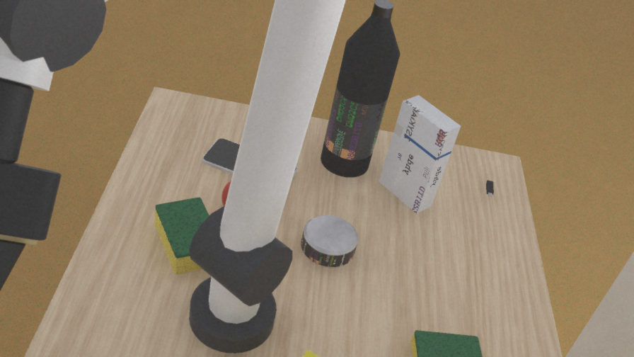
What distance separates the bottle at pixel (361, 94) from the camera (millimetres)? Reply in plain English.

Estimated at 1153 millimeters.

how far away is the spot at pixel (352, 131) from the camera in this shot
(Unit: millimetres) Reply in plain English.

I'd estimate 1200 millimeters.

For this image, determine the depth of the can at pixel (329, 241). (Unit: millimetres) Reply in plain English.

It's 1087 millimeters away.

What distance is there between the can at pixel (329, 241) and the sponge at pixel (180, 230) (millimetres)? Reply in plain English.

Estimated: 221 millimeters.

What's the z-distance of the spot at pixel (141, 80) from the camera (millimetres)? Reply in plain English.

Close to 2823 millimeters.

